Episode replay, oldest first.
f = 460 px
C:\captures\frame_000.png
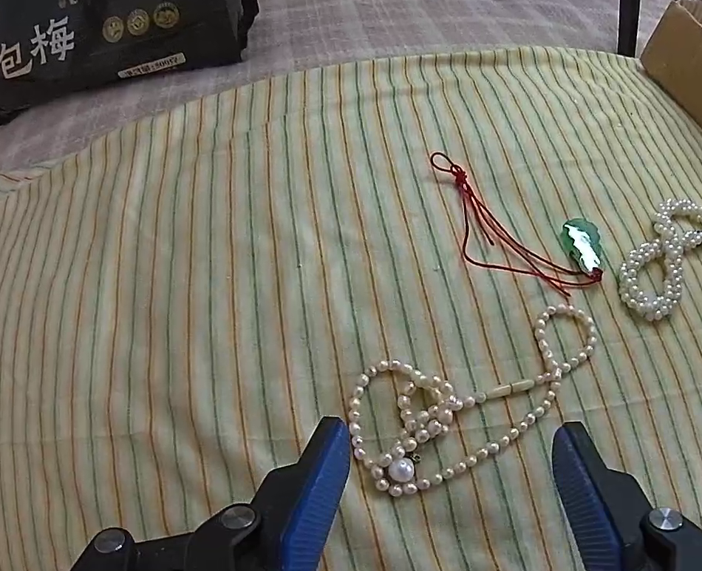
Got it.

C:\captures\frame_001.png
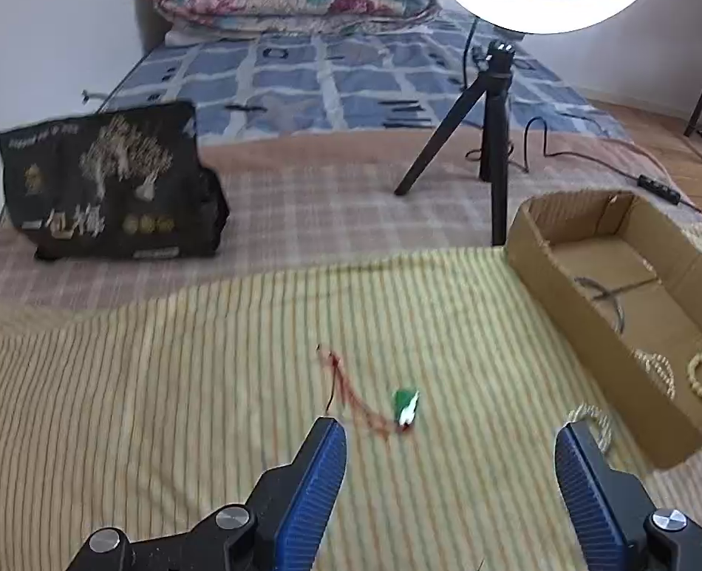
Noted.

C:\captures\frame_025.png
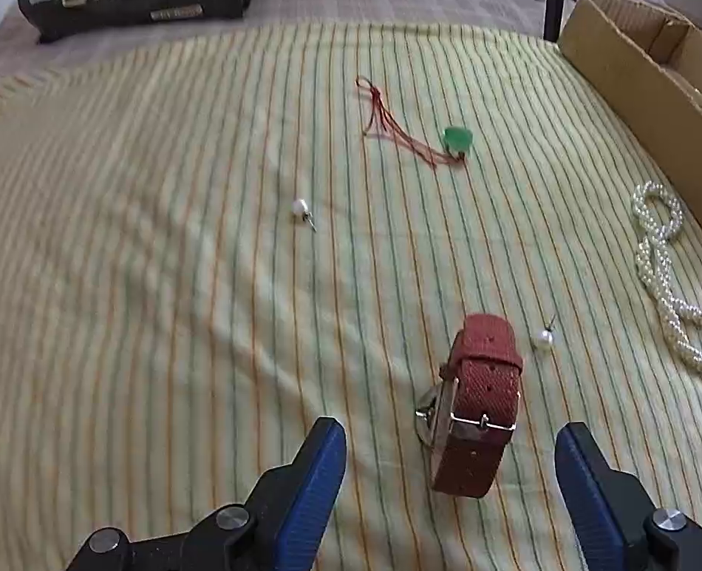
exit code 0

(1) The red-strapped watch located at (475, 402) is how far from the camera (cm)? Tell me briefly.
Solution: About 12.6 cm from the camera.
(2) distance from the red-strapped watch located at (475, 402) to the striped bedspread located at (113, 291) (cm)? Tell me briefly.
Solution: 16.6 cm or so.
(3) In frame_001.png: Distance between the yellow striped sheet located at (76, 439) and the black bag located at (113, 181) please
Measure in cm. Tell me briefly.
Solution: About 21.5 cm apart.
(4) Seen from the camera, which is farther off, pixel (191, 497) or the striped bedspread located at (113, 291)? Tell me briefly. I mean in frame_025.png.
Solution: Probably the striped bedspread located at (113, 291).
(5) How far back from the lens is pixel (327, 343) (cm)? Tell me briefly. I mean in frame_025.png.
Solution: Maybe 18.7 cm.
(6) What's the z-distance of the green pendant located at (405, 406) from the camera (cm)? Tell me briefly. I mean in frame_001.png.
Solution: About 30.8 cm from the camera.
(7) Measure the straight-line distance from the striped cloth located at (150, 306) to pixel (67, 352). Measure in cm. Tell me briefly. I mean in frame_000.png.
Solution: Estimated: 4.4 cm.
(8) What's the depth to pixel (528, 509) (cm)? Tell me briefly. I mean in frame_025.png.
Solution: 15.3 cm, roughly.
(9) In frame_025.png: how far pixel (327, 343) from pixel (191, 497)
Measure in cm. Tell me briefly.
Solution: Approximately 8.4 cm.
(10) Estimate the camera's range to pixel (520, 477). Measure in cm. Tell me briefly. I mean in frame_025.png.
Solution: Around 16.0 cm.
